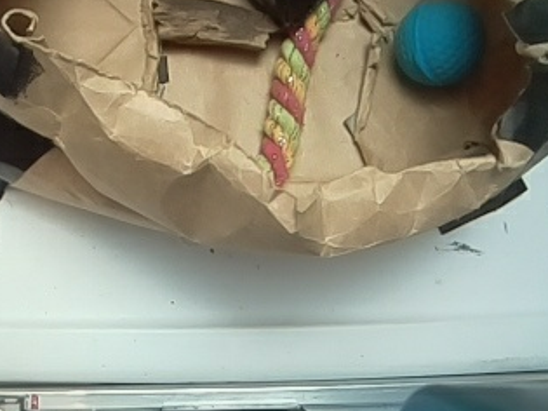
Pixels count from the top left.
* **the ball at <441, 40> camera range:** 11.2 in.
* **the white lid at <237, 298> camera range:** 11.0 in.
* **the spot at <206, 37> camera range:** 11.0 in.
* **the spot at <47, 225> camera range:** 10.6 in.
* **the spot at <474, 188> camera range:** 7.6 in.
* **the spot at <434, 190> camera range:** 7.5 in.
